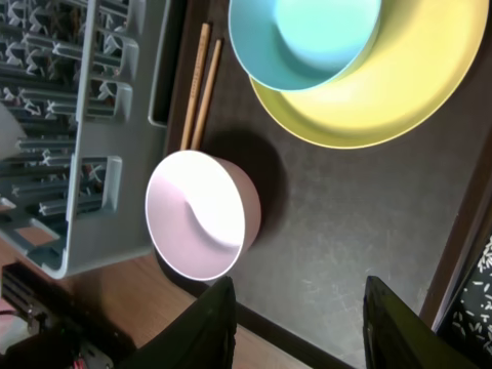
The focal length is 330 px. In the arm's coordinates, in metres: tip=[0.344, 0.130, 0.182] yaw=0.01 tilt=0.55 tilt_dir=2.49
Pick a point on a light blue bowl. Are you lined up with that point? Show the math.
Light blue bowl: at (303, 40)
Spot straight below the gripper: (400, 206)
Error right in the picture ≈ -0.083 m
Error up in the picture ≈ 0.136 m
Picture right, in the arm's axes = (cos(yaw), sin(yaw)) = (cos(0.01), sin(0.01)) = (1.000, 0.010)
Picture up, in the arm's axes = (-sin(yaw), cos(yaw)) = (-0.010, 1.000)
Move = error right × picture right + error up × picture up = -0.083 × (1.000, 0.010) + 0.136 × (-0.010, 1.000) = (-0.084, 0.135) m
New position = tip + move = (0.344, 0.130) + (-0.084, 0.135) = (0.260, 0.265) m
Length of the move = √((-0.084)² + 0.135²) = 0.159 m
Lined up (within 0.02 m)? 0.159 ≥ 0.02, so no
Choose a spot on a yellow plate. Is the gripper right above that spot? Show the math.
Yellow plate: at (361, 111)
Spot straight below the gripper: (400, 206)
Error right in the picture ≈ -0.032 m
Error up in the picture ≈ 0.075 m
Picture right, in the arm's axes = (cos(yaw), sin(yaw)) = (cos(0.01), sin(0.01)) = (1.000, 0.010)
Picture up, in the arm's axes = (-sin(yaw), cos(yaw)) = (-0.010, 1.000)
Move = error right × picture right + error up × picture up = -0.032 × (1.000, 0.010) + 0.075 × (-0.010, 1.000) = (-0.033, 0.075) m
New position = tip + move = (0.344, 0.130) + (-0.033, 0.075) = (0.311, 0.205) m
Length of the move = √((-0.033)² + 0.075²) = 0.082 m
Lined up (within 0.02 m)? 0.082 ≥ 0.02, so no
